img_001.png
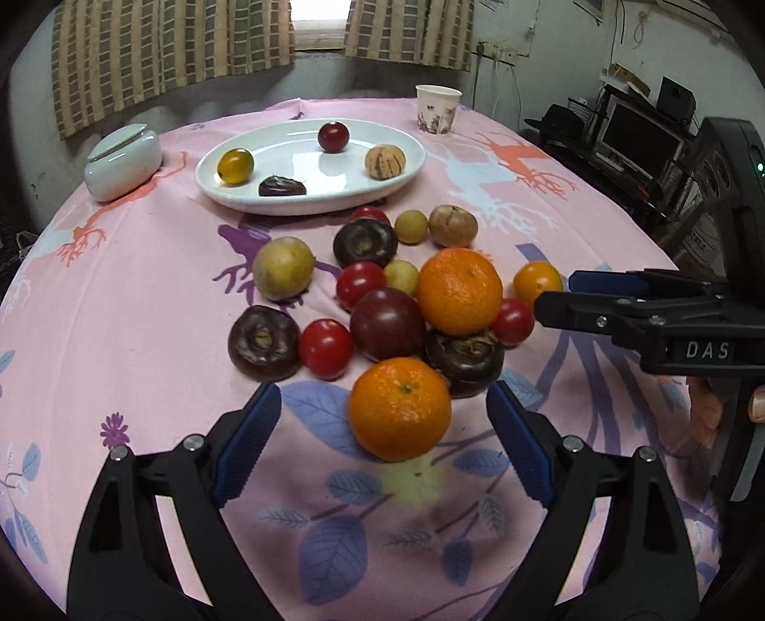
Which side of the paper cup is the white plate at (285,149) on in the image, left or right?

Left

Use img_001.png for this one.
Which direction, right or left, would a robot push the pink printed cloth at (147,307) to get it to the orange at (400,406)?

Right

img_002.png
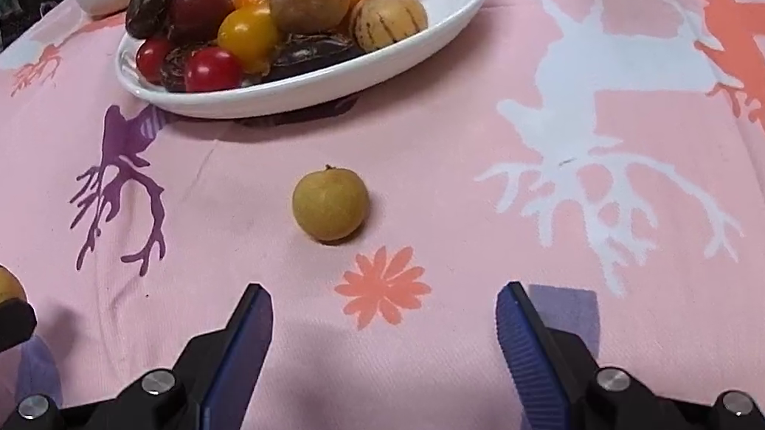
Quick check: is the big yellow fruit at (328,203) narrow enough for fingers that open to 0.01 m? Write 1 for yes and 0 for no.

0

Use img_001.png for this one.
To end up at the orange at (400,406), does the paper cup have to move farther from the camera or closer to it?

Closer

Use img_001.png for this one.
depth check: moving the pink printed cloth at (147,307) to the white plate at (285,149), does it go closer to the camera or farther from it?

Farther

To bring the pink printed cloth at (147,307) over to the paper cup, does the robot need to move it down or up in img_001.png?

Up

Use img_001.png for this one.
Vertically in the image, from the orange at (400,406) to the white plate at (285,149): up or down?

Up

